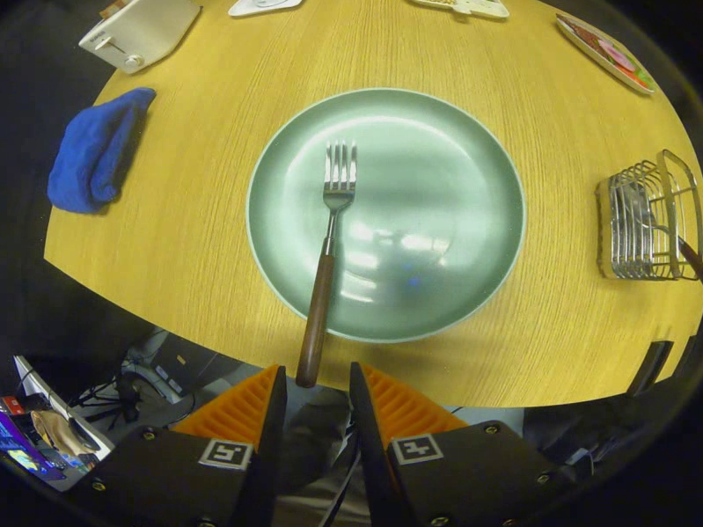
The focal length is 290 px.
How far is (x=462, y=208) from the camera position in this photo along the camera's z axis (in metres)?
0.205

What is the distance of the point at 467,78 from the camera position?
211 mm

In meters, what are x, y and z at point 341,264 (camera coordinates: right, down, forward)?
(-0.007, 0.001, 0.219)

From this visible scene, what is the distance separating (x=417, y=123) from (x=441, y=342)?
20.0 cm

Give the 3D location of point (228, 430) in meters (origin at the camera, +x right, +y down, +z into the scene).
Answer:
(-0.040, 0.069, 0.079)

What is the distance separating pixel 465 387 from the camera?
20.4 cm

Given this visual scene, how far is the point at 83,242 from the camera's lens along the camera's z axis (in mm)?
278

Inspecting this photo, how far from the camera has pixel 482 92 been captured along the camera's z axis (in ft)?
0.684

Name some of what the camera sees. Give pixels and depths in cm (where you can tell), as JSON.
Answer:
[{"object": "fork", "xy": [326, 257], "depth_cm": 20.2}, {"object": "coaster", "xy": [246, 8]}, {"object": "round wooden table", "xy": [197, 217], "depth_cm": 24.6}, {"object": "brown-handled utensil", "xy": [700, 271]}, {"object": "white toaster", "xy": [141, 25]}, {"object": "patterned dish", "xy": [605, 52]}]

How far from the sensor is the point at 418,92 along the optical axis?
0.184m

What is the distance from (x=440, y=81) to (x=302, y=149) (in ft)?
0.523

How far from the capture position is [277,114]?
0.238 metres

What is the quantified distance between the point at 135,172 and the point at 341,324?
1.041 feet

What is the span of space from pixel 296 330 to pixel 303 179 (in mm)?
142

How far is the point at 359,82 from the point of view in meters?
0.227
